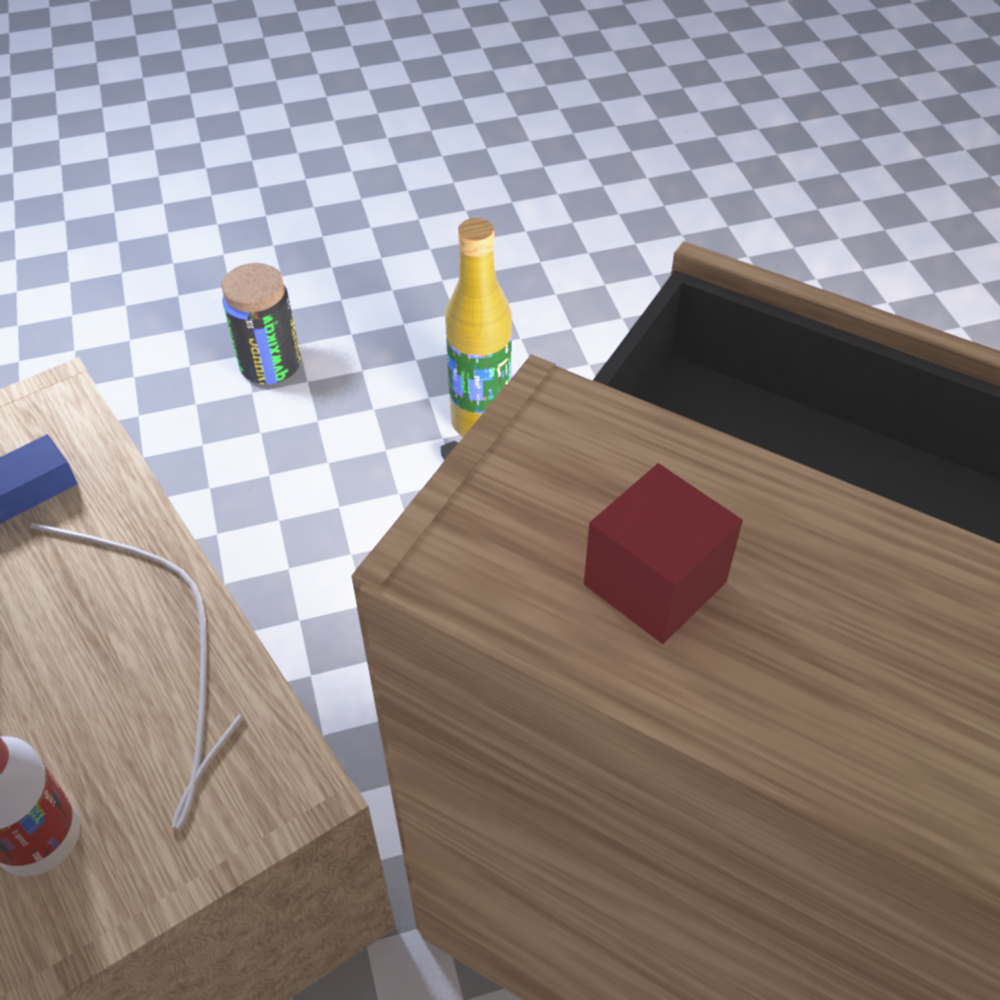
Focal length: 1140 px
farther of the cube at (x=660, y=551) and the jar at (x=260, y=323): the jar
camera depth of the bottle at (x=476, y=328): 39.4 inches
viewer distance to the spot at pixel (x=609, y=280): 49.6 inches
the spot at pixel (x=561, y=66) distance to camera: 60.3 inches
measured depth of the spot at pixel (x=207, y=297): 49.0 inches
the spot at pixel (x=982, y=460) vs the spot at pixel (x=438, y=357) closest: the spot at pixel (x=982, y=460)
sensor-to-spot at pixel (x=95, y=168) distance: 54.9 inches
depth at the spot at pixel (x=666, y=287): 24.8 inches
